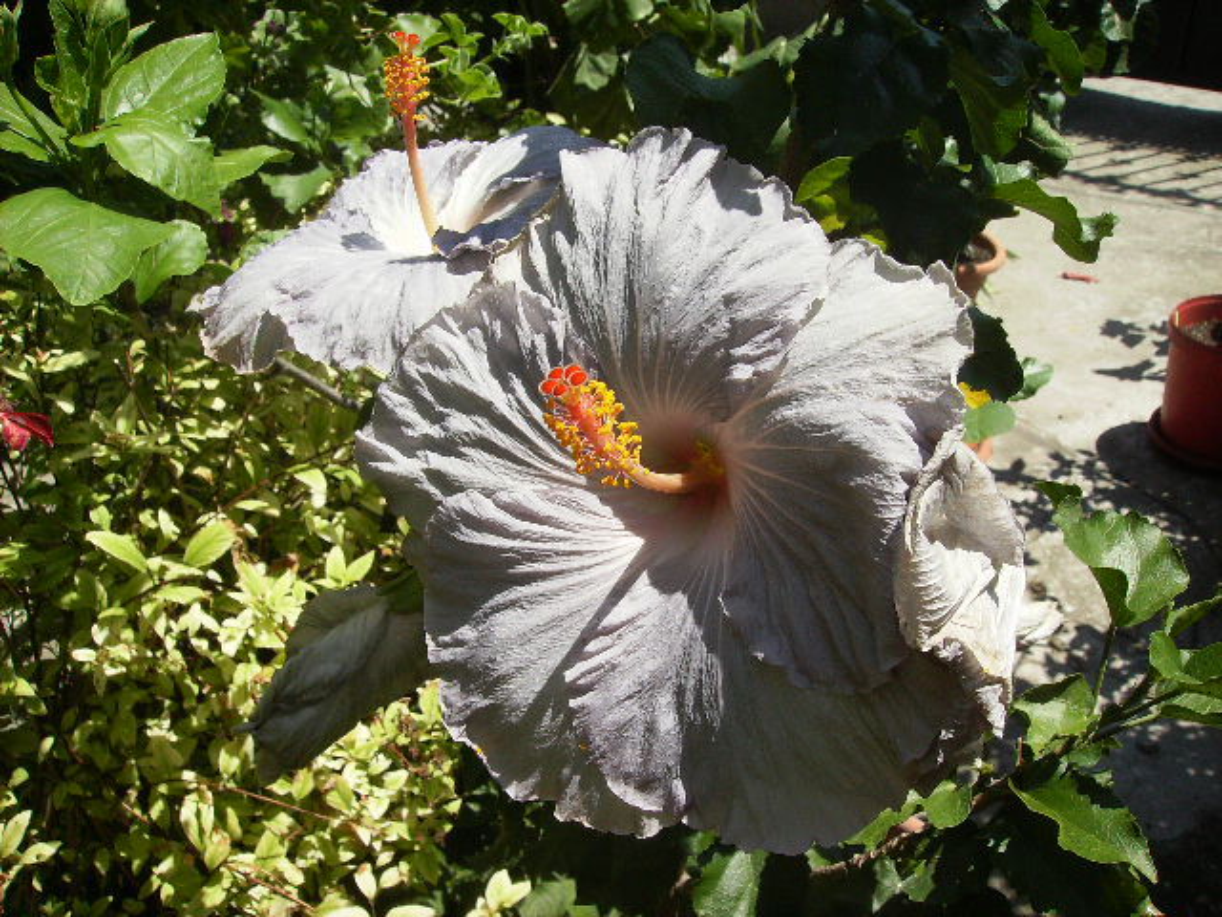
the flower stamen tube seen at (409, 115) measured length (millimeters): 57
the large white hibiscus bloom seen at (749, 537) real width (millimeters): 168
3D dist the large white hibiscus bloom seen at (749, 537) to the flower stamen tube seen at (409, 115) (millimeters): 160
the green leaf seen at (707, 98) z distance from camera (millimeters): 455
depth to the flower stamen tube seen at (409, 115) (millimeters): 461
